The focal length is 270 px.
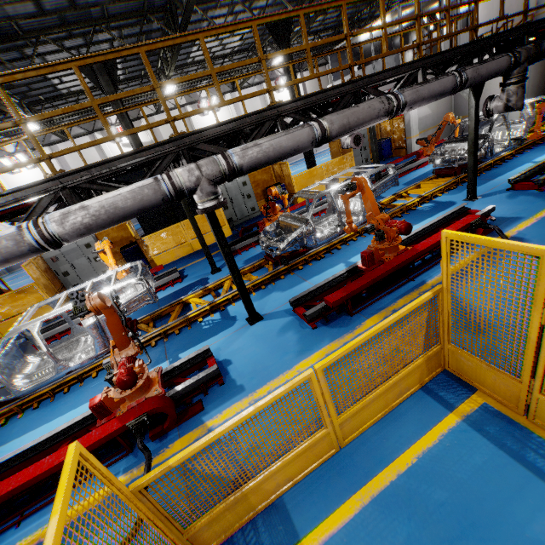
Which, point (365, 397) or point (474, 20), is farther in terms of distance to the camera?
point (474, 20)

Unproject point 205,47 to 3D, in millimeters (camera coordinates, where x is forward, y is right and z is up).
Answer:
(4582, -1124, 3787)

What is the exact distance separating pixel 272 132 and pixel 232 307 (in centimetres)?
444

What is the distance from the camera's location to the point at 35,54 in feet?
31.7

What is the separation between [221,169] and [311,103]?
2.50 m

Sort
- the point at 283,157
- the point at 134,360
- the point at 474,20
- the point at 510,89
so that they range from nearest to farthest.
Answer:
the point at 134,360
the point at 283,157
the point at 474,20
the point at 510,89

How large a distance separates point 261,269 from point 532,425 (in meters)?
7.00

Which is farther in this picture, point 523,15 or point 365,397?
point 523,15

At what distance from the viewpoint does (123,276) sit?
914cm

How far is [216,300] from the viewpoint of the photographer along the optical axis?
297 inches

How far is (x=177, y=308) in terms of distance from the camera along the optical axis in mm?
8016

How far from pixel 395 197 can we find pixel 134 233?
11.2m

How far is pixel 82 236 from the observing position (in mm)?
4242

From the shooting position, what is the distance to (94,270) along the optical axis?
12.6 m

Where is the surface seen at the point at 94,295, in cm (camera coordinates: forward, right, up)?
(436, -284, -36)

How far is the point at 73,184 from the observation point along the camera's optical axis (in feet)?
14.2

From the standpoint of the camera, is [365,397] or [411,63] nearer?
[365,397]

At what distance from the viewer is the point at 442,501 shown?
284 cm

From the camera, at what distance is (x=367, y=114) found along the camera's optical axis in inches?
220

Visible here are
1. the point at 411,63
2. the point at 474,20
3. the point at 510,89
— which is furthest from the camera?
the point at 510,89

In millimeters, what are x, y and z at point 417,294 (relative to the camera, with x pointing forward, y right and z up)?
(5680, 3026, -453)

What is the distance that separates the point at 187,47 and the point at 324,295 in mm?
16941

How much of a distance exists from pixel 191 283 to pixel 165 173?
5759 mm
